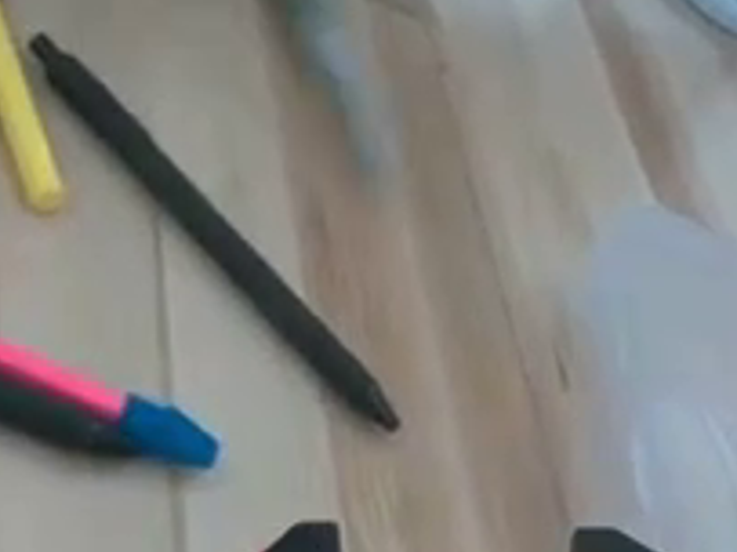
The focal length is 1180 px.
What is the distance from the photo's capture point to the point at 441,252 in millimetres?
381

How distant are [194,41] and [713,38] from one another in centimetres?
32.9

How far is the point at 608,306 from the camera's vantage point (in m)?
0.38

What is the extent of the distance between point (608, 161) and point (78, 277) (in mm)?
252

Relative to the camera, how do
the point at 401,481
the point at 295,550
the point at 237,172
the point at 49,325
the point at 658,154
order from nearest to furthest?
the point at 295,550 → the point at 49,325 → the point at 401,481 → the point at 237,172 → the point at 658,154

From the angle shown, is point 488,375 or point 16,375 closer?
point 16,375

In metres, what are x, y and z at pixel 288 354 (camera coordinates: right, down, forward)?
(-0.022, 0.021, 0.317)

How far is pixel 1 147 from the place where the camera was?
0.31 metres

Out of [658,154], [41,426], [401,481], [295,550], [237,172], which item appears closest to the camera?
[295,550]

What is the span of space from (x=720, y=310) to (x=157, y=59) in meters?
0.21

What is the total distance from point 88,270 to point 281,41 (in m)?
0.14

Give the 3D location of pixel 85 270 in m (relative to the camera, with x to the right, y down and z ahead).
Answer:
(-0.071, -0.001, 0.297)

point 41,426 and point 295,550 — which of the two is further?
point 41,426

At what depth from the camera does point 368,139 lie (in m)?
0.40

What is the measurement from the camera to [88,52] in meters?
0.35

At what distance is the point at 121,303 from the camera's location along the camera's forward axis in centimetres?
29.6

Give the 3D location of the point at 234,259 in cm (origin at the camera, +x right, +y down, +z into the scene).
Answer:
(-3.6, -0.4, 31.9)

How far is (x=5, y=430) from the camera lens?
10.12 inches

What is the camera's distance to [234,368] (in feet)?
0.99

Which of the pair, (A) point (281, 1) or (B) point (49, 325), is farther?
(A) point (281, 1)

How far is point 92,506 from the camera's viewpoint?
0.845ft

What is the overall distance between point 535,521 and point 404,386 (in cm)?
5.3

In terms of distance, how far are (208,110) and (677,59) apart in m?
0.29
